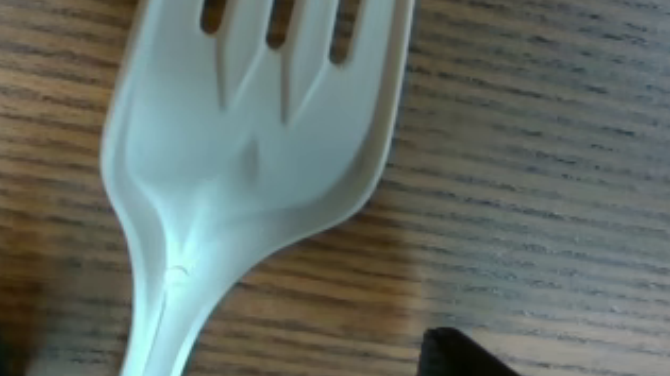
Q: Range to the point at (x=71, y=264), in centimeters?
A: 8.9 centimeters.
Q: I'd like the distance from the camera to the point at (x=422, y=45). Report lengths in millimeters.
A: 85 millimeters.
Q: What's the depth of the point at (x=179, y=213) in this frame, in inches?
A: 3.4 inches.
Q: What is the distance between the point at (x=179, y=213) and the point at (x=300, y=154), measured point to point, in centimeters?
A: 1.7 centimeters.
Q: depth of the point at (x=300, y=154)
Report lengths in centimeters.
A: 8.8 centimeters.
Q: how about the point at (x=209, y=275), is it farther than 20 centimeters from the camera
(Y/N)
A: N.
